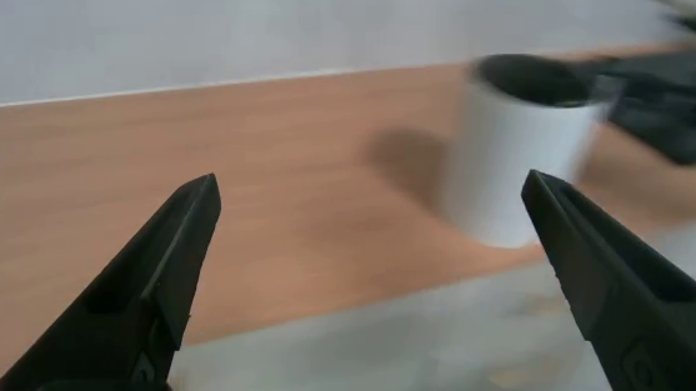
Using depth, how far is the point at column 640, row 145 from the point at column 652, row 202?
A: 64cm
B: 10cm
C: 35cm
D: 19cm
D
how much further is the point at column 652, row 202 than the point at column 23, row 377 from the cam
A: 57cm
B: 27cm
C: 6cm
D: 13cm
A
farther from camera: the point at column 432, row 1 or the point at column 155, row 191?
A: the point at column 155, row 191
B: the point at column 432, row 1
B
